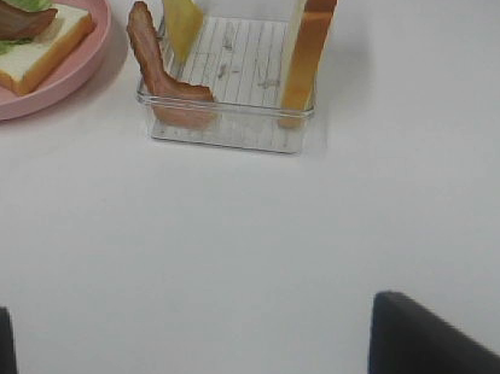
[request] How far should I advance the hand so its fingertips are level with the bread located at (306, 34)? Give it in cm.
[reply] 32.6
[request] How far must the end effector travel sideways and vertically to aim directly at the bread located at (306, 34)? Give it in cm. Use signs: + is right and down.
[reply] (9.1, -2.0)
